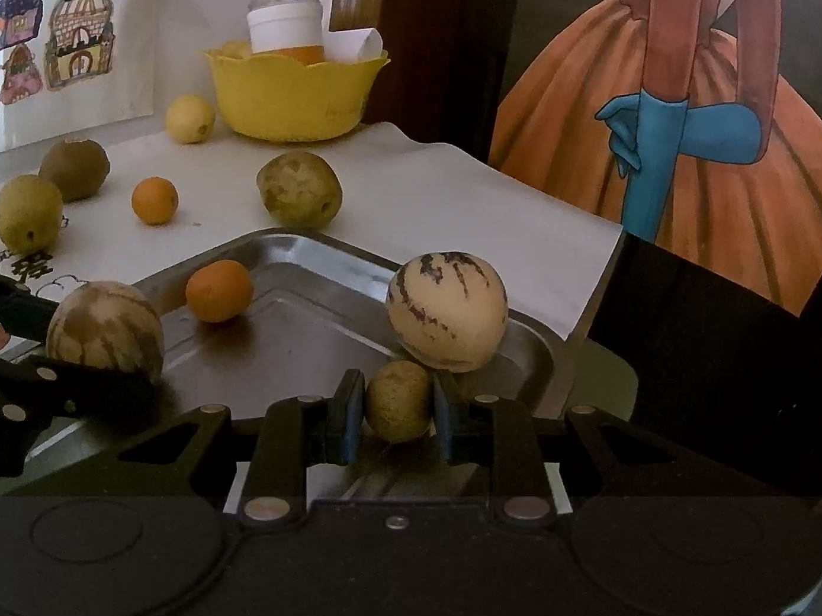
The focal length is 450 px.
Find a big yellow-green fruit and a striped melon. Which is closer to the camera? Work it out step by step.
Big yellow-green fruit: at (298, 186), depth ~ 27.4 cm
Striped melon: at (446, 300), depth ~ 17.5 cm
Comparison: 17.5 < 27.4
Closer: striped melon
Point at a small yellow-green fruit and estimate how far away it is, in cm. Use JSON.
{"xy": [190, 116], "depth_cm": 41.0}
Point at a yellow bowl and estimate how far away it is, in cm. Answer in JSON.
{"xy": [272, 97], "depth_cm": 39.4}
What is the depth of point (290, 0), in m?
0.39
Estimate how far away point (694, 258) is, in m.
0.56
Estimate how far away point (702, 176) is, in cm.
51.4
